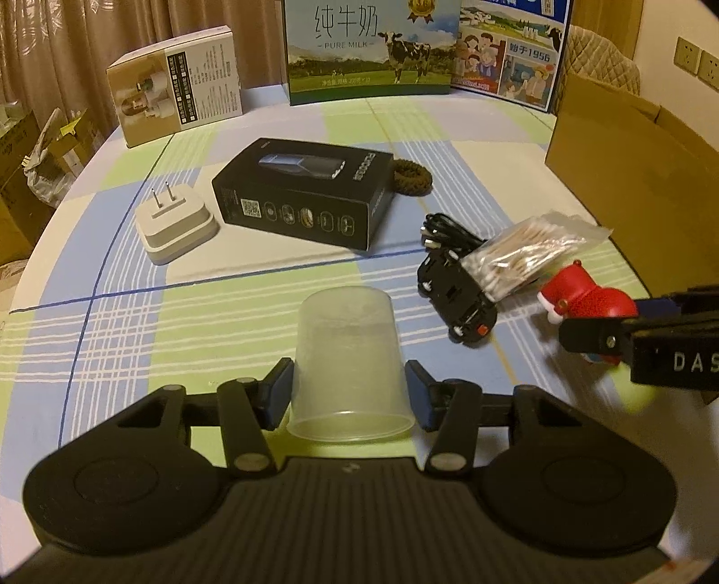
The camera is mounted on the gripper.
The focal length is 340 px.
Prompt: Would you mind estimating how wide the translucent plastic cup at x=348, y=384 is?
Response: ~4.7 cm

